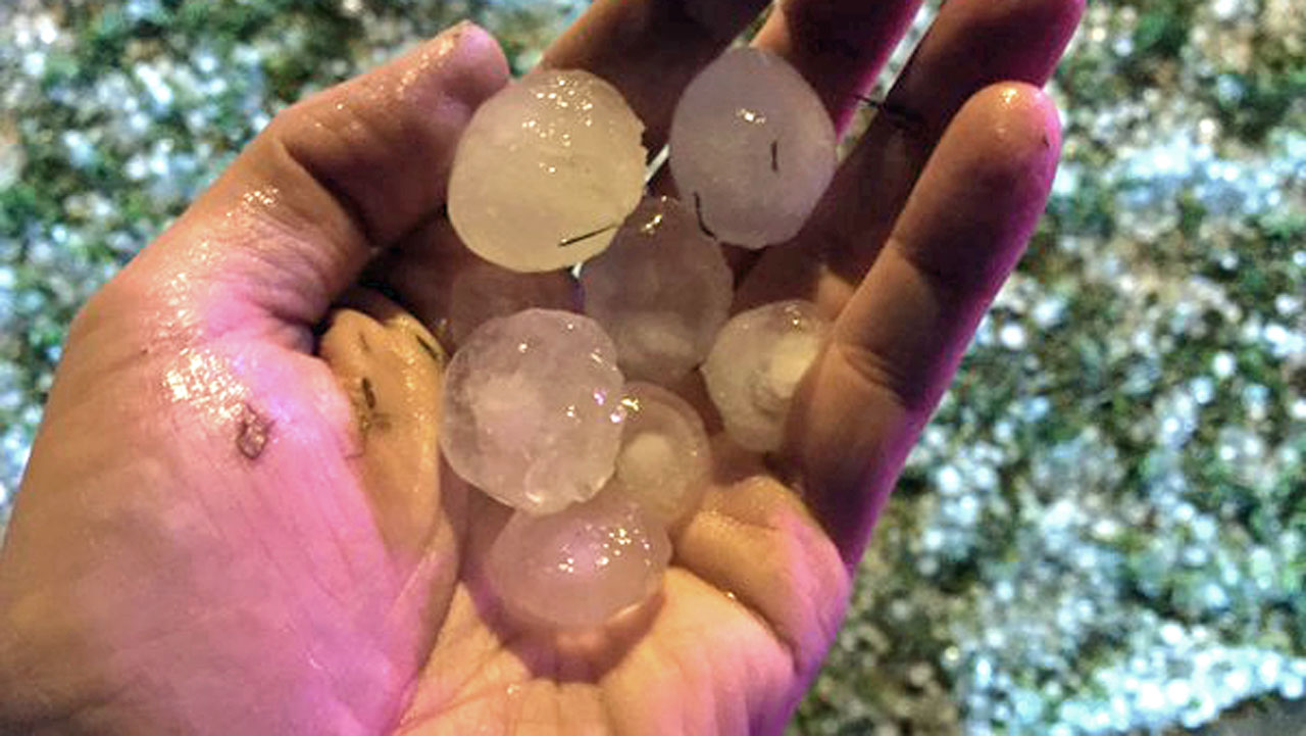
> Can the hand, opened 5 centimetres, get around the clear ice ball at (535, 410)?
yes
